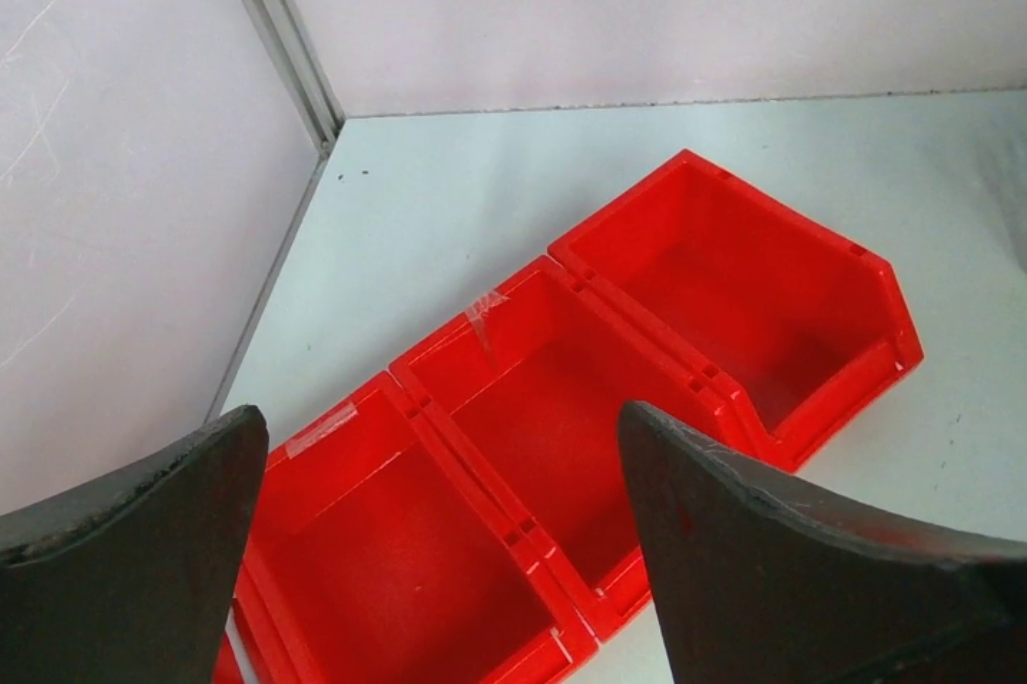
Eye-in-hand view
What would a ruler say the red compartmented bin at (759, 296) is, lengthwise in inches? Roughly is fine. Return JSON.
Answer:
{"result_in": 7}
